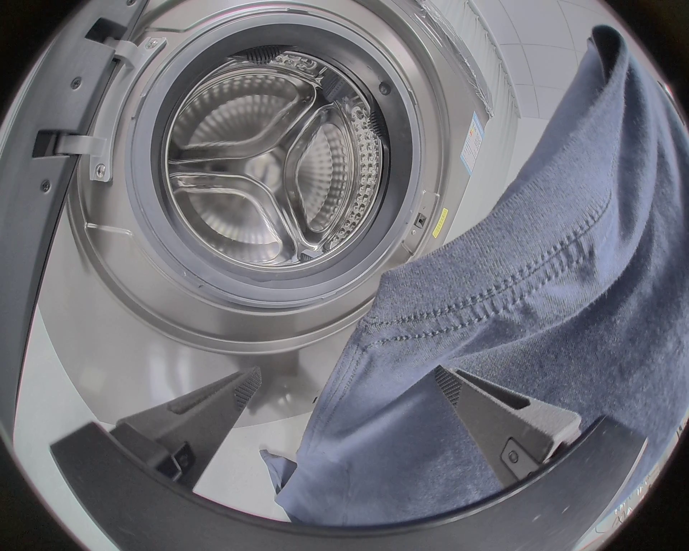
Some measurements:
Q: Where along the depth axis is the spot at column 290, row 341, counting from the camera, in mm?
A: 245 mm
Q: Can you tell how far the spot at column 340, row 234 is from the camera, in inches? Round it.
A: 21 in
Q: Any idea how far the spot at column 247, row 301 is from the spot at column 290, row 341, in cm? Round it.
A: 9 cm
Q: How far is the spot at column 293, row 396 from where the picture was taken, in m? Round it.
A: 0.30 m
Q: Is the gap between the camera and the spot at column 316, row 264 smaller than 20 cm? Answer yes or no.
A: no
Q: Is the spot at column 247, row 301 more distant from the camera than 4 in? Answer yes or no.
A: yes
